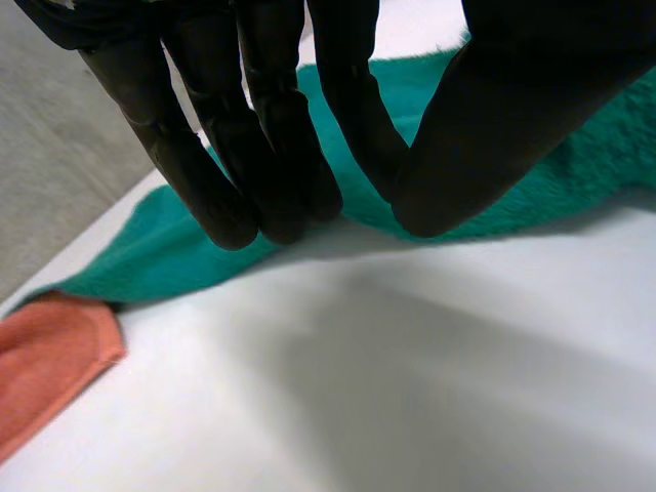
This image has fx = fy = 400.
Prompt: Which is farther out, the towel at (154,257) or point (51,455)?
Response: That would be the towel at (154,257).

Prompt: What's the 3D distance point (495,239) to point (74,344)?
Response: roughly 278 millimetres

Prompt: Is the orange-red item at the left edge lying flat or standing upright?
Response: Lying flat

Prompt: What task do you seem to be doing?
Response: You seem to be handling cloths on a white surface, perhaps to pick up or fold the teal one.

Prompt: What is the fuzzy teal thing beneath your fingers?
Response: A towel or cloth

